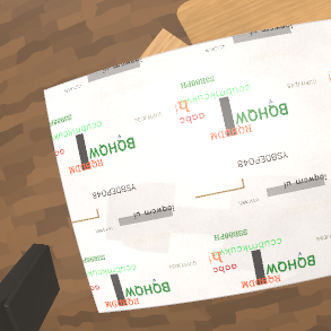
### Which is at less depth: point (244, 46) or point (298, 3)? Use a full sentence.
Checking point (244, 46) against point (298, 3), the one with less depth is point (244, 46).

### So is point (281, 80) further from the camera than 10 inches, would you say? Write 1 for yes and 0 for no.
0

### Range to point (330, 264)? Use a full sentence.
The depth of point (330, 264) is 5.4 inches.

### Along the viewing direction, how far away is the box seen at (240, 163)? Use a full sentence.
The camera is separated from the box seen at (240, 163) by 5.6 inches.

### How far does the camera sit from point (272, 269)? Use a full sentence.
Seen from the camera, point (272, 269) lies at a depth of 5.6 inches.

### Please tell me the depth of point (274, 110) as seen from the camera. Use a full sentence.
The range from the camera to point (274, 110) is 5.5 inches.

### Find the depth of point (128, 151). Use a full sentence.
Point (128, 151) lies at roughly 6.0 inches from the camera.

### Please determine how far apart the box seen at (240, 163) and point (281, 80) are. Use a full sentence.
From the box seen at (240, 163) to point (281, 80) it is 1.5 inches.

